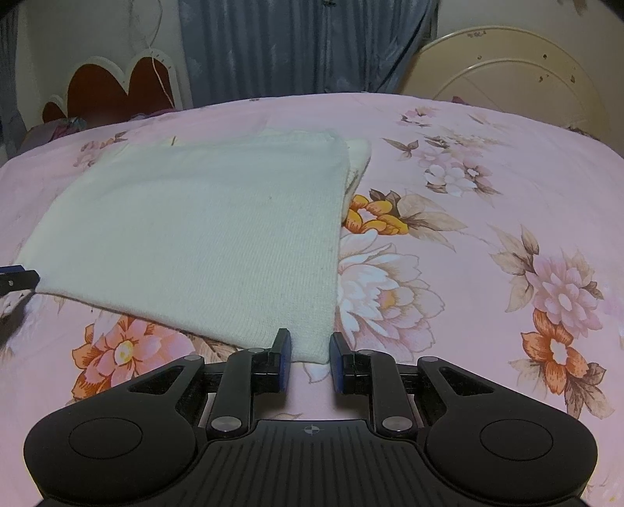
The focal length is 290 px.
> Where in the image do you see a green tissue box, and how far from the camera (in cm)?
green tissue box not visible
